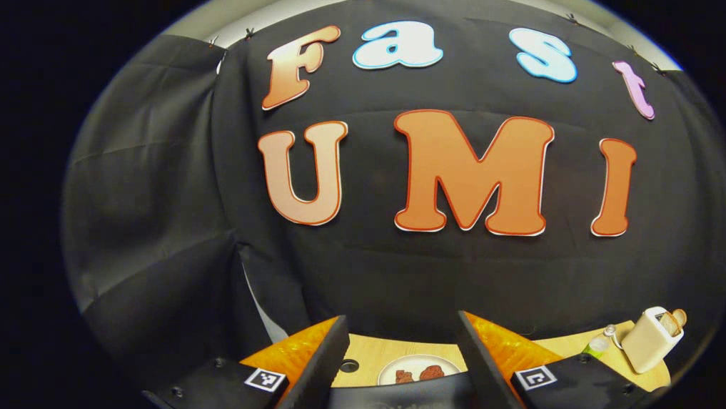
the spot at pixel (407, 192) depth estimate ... 0.521 metres
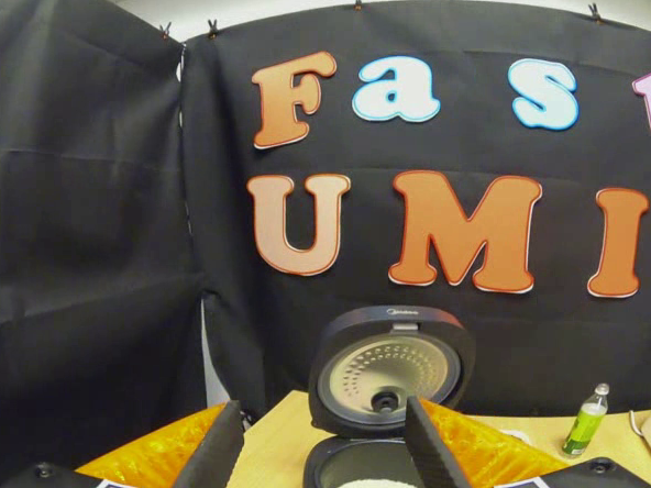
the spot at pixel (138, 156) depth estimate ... 0.930 metres
